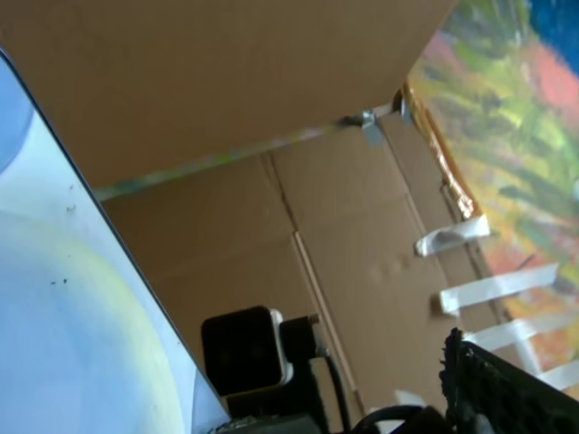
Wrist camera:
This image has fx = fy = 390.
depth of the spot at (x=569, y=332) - 1.014 metres
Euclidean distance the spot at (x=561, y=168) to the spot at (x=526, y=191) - 0.132 metres
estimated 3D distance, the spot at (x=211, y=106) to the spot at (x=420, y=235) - 0.614 metres
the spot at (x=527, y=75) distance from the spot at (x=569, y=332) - 0.697 metres
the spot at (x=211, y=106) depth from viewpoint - 0.661 metres
